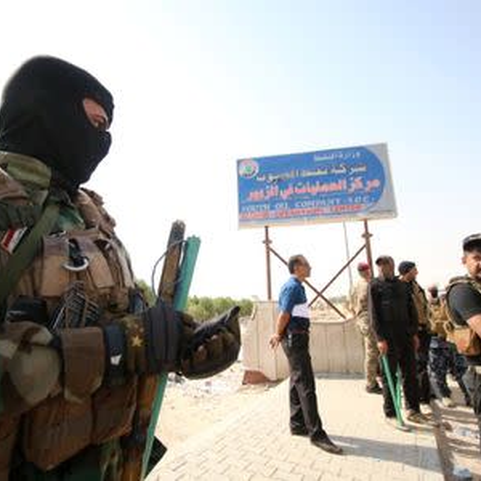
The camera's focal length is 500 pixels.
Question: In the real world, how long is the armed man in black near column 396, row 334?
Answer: 1.56 m.

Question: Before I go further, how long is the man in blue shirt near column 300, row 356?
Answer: 1.59 m.

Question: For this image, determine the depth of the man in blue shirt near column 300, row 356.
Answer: 4.15 m.

